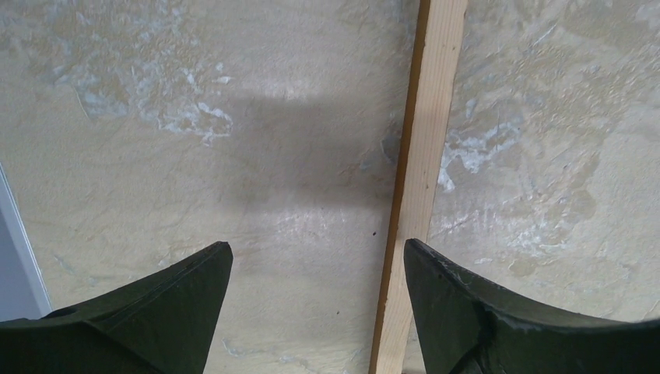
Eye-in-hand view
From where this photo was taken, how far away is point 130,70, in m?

It's about 0.155 m away.

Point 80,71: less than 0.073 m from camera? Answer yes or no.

no

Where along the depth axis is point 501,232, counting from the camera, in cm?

Looks like 18.0 cm.

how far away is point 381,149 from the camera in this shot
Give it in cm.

I'd estimate 16.5 cm.

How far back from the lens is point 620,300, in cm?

Somewhere near 19.3 cm.

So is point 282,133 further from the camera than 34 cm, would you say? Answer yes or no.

no

